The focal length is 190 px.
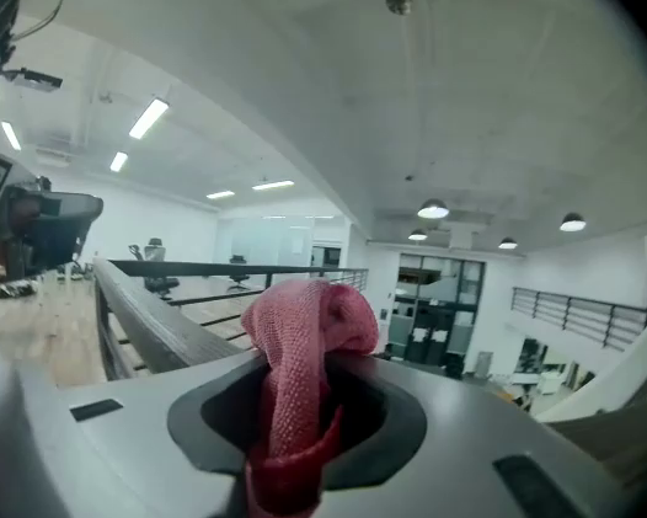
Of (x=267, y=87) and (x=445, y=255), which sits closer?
(x=267, y=87)

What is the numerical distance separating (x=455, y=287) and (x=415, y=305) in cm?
189.1

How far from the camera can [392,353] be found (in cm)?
776.6

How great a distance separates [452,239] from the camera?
5449mm

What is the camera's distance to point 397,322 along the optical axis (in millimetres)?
7819

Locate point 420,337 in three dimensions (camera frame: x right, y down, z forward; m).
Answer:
(4.259, 3.385, 7.428)

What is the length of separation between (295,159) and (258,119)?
2.352ft

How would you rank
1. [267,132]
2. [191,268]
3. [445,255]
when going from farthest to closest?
1. [445,255]
2. [267,132]
3. [191,268]

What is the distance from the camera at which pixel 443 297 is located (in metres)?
7.246

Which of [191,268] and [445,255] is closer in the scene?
[191,268]

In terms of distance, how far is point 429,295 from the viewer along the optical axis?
745.4cm

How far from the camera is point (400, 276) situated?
793.9cm

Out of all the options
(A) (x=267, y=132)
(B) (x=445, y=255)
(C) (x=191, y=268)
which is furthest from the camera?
(B) (x=445, y=255)

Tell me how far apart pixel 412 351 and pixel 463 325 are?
95.47 inches

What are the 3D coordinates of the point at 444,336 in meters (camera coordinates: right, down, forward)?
(5.253, 3.268, 7.057)

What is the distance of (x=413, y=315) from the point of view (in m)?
7.618

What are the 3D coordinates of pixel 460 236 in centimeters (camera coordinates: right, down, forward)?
(436.1, -69.4, 529.8)

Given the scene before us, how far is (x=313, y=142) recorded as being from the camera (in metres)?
2.020

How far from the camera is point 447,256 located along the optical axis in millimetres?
7047

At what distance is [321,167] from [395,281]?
6580mm

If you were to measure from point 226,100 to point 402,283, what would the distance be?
833.4 cm

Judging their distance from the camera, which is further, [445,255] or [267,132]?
[445,255]

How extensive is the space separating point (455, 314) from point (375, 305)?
348.0 cm
